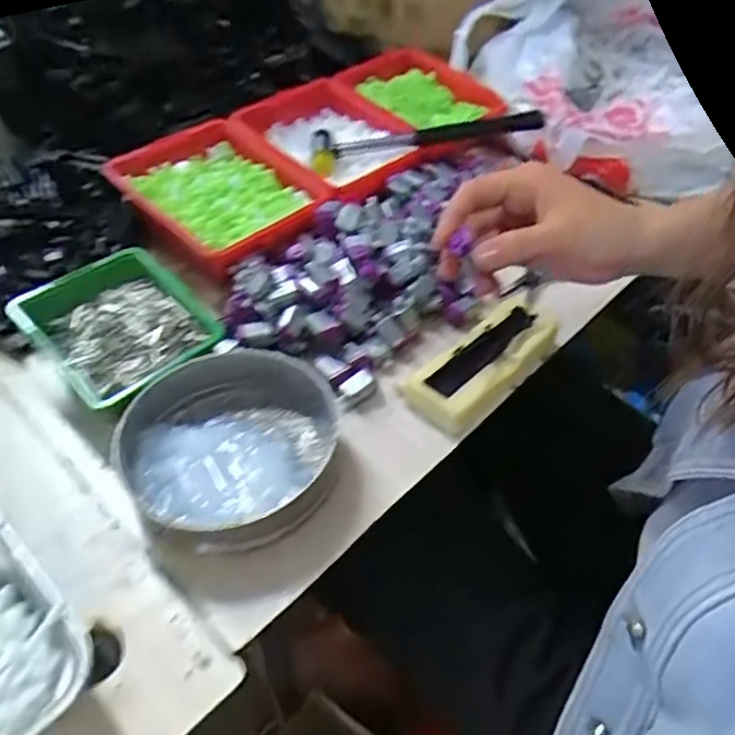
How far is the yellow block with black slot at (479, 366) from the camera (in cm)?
47.7
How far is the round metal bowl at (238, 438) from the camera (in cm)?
42.2
